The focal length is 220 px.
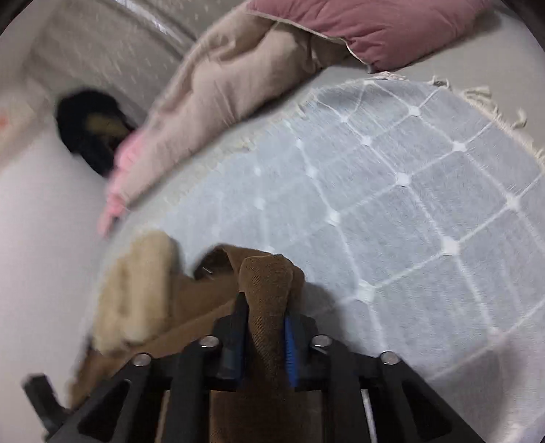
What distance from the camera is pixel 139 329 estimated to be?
0.718 ft

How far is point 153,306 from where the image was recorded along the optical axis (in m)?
0.213

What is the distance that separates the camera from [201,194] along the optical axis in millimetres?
387

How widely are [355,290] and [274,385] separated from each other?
0.311 ft

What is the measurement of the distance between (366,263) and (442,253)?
0.189ft

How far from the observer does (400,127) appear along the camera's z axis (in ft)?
0.645

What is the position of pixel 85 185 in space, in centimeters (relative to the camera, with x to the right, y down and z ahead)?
(-165.8, -36.0, 147.1)

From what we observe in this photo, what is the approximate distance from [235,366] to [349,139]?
248 mm

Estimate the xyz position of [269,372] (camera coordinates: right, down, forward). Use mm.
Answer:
(-1, 62, 77)

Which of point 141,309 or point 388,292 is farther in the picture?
point 141,309

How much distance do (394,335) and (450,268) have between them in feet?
0.188

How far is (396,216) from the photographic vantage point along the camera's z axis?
6.17 inches

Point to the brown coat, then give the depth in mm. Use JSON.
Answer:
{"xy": [265, 283], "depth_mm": 105}

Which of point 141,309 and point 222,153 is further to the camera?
point 222,153

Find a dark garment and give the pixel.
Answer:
[86, 130]

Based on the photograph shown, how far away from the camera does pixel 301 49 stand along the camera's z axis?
1.190 ft

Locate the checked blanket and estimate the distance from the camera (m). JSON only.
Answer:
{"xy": [411, 203], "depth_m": 0.153}

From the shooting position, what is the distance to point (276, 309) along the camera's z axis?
0.096m

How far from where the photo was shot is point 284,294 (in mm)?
103

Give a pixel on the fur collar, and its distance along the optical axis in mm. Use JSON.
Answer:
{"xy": [134, 291], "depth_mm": 266}

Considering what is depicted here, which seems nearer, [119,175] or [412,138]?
[412,138]
